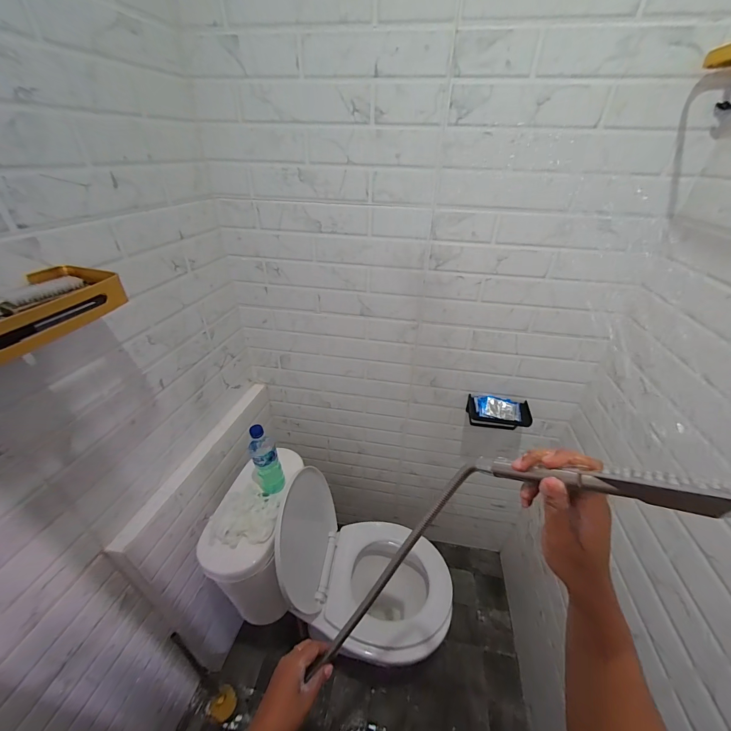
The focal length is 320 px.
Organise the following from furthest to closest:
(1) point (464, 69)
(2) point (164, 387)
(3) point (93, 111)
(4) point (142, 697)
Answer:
(4) point (142, 697) > (2) point (164, 387) > (1) point (464, 69) > (3) point (93, 111)

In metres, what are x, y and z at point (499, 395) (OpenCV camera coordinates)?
(0.434, 0.096, 1.028)

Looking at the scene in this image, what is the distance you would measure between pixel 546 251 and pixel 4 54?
0.984 meters

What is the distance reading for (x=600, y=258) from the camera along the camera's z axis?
738mm

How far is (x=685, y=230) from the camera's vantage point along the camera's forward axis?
2.099ft

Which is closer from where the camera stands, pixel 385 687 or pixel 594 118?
pixel 594 118

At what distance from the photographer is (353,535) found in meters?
1.146

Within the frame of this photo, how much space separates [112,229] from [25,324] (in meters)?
0.278

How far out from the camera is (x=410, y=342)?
0.959m

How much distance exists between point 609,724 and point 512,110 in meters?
0.897

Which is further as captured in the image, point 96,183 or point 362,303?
point 362,303

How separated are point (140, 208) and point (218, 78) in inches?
12.83

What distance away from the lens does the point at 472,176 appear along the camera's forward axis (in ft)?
2.312

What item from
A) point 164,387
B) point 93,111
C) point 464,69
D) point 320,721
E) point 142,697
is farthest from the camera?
point 320,721

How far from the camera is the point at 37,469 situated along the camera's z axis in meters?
0.528

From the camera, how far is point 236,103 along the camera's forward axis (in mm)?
698

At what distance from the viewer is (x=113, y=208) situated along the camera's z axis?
0.585 metres

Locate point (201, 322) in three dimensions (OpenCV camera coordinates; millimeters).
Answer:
(-443, -116, 858)

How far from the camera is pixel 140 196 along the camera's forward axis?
64.2cm

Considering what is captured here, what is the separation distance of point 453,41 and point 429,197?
0.259 meters

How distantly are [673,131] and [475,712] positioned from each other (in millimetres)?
1684

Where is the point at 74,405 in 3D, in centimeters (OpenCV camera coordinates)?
(-52.2, 7.1, 56.9)
